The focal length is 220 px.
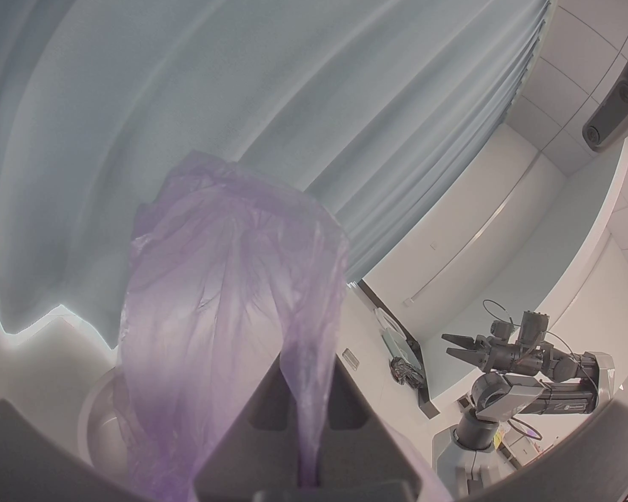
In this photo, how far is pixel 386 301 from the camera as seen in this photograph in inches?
94.28

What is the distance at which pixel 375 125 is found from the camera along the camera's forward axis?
0.48 metres

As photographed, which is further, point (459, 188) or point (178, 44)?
point (459, 188)

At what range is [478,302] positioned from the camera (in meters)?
1.98

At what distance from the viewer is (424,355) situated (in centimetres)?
194.8

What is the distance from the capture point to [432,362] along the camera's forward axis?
67.65 inches

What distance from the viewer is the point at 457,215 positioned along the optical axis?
7.050 ft

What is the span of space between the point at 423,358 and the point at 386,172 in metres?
1.97

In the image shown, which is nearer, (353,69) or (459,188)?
(353,69)

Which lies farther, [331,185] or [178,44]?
[331,185]

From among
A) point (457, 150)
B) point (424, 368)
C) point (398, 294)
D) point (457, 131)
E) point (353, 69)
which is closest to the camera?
point (353, 69)

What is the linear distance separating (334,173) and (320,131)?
0.19 meters

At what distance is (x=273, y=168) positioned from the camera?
0.35 meters

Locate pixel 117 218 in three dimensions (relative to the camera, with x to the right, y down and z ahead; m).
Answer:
(-0.249, -0.036, 0.215)

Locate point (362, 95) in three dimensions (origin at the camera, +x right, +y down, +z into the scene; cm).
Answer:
(8.9, -27.0, 32.7)

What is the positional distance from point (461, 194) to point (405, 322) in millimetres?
1542

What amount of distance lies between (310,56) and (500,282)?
8.548 ft

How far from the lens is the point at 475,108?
80.3 centimetres

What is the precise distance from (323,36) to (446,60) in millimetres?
507

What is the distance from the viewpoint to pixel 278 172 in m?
0.36

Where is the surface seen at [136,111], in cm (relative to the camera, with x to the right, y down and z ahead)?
(-20.0, -15.4, 17.2)

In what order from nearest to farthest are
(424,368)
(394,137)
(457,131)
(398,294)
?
(394,137), (457,131), (424,368), (398,294)

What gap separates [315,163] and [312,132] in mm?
52
